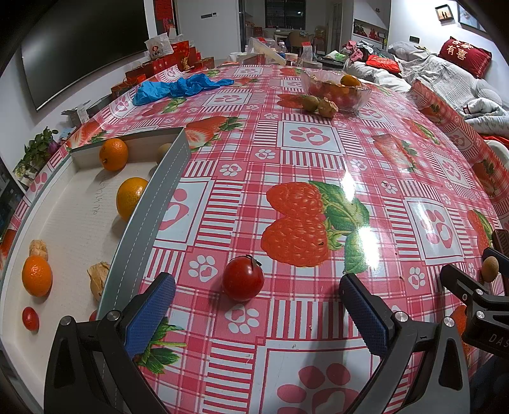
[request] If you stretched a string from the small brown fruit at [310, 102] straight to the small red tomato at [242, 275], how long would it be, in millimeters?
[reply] 258 millimeters
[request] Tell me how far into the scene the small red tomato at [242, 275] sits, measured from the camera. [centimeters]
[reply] 9.8 centimeters
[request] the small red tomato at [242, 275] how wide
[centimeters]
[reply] 2.2 centimeters
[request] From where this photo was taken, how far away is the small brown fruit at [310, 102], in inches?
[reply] 9.5 inches
